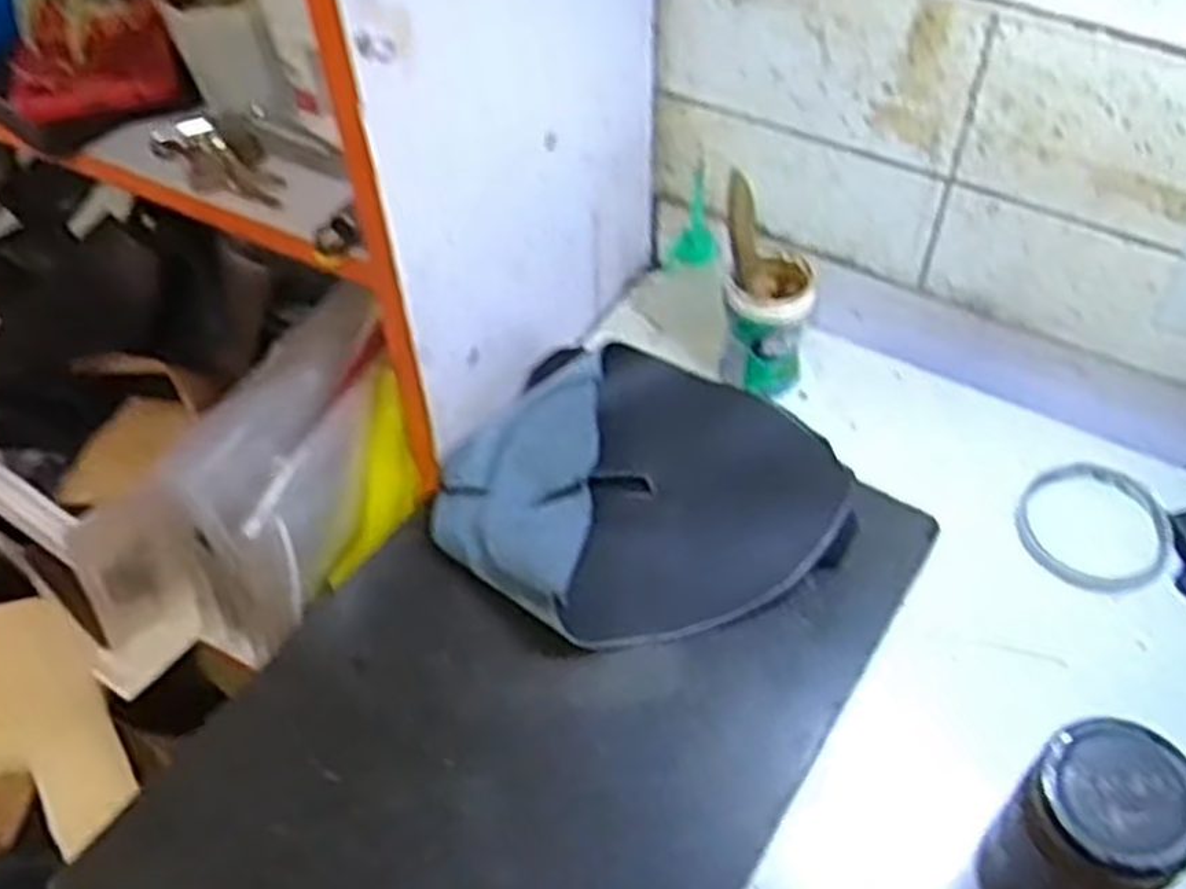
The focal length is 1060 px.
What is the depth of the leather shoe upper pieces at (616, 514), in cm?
56.9
